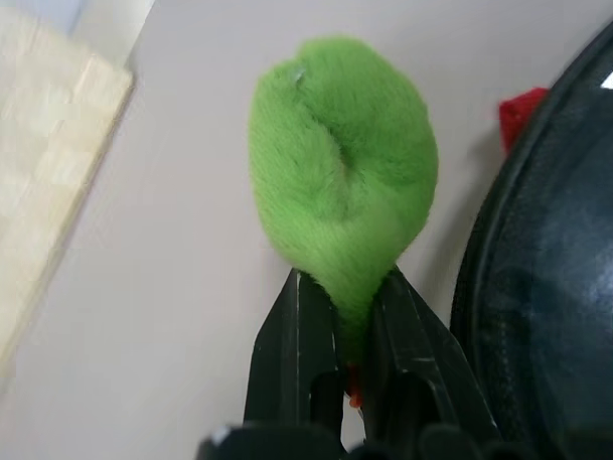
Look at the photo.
Prompt: please estimate depth for the fuzzy green tag located at (x=341, y=168)
Measure in millimeters. Just the number.
Response: 77

Prompt: Could you tell me how far apart the fuzzy green tag located at (x=341, y=168) and the surface at (x=6, y=334) really are, in millimeters? Just the number.
Response: 317

Prompt: Say which is nearer to the lens: the surface at (x=4, y=384) or the surface at (x=563, y=205).
Response: surface at (x=563, y=205)

Prompt: Assess if the surface at (x=393, y=236) is at a larger distance from the camera than the surface at (x=476, y=264). Write 1 for yes and 0 for no.
Response: 0

